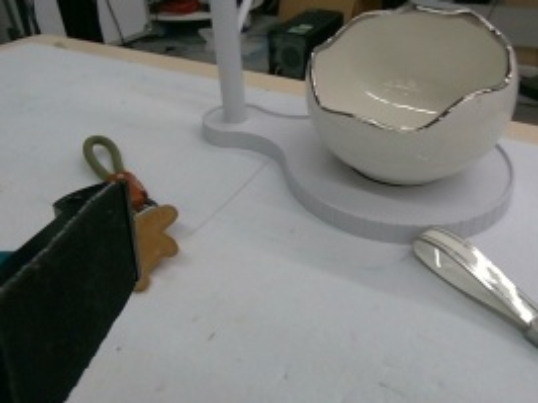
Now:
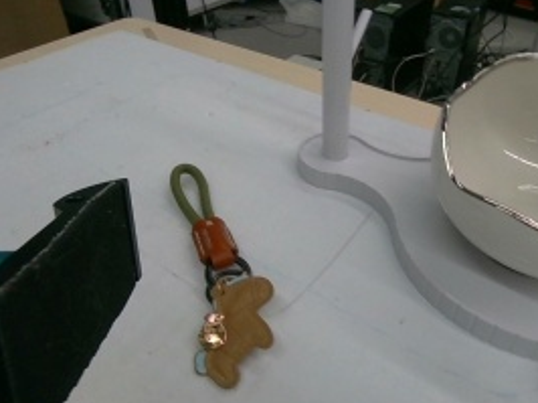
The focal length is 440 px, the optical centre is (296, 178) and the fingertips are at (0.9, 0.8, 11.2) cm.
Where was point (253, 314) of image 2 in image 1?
[161, 234]
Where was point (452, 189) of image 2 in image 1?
[319, 113]
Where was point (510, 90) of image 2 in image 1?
[367, 43]
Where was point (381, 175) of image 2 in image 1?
[275, 130]
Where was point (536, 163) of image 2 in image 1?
[393, 101]
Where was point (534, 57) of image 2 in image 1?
[380, 14]
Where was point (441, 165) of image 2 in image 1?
[311, 96]
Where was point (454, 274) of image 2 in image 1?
[334, 190]
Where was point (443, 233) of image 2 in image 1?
[329, 166]
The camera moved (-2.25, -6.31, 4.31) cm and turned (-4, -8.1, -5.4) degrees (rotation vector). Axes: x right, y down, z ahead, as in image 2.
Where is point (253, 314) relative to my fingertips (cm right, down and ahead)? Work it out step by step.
In image 1: (161, 234)
Lens distortion: small
Without the rotation = (161, 234) rotated by (4, 8.1, 5.4) degrees = (224, 192)
Disparity in y = 192 − 314 = -122 px
Pixels from centre = 192 − 178 = 14 px
Depth = (focal length × move down − pixels from centre × move ahead) / disparity = (440 × (-6.31) − 14 × 4.31) / (-122) = (-2776.4 − 60.34) / (-122) = -2836.74 / (-122) = 23.3 cm
Right of the camera = (x − centre x) × depth / focal length = (253 − 296) × 23.3 / 440 = -2.3 cm
Down from the camera = (y − centre y) × depth / focal length = (314 − 178) × 23.3 / 440 = 7.2 cm
Offset = (right, down, depth) − fingertips = (-2.3, 7.2, 23.3) − (0.9, 0.8, 11.2) = (-3.2, 6.4, 12.1) cm
Between the fingers? no
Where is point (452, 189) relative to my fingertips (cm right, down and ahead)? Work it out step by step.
In image 1: (319, 113)
Lens distortion: small
Without the rotation = (319, 113) rotated by (4, 8.1, 5.4) degrees = (391, 85)
Disparity in y = 85 − 189 = -104 px
Pixels from centre = 85 − 178 = -93 px
Depth = (focal length × move down − pixels from centre × move ahead) / disparity = (440 × (-6.31) − (-93) × 4.31) / (-104) = (-2776.4 − (-400.83)) / (-104) = -2375.57 / (-104) = 22.8 cm
Right of the camera = (x − centre x) × depth / focal length = (452 − 296) × 22.8 / 440 = 8.1 cm
Down from the camera = (y − centre y) × depth / focal length = (189 − 178) × 22.8 / 440 = 0.6 cm
Offset = (right, down, depth) − fingertips = (8.1, 0.6, 22.8) − (0.9, 0.8, 11.2) = (7.2, -0.2, 11.6) cm
Between the fingers? no
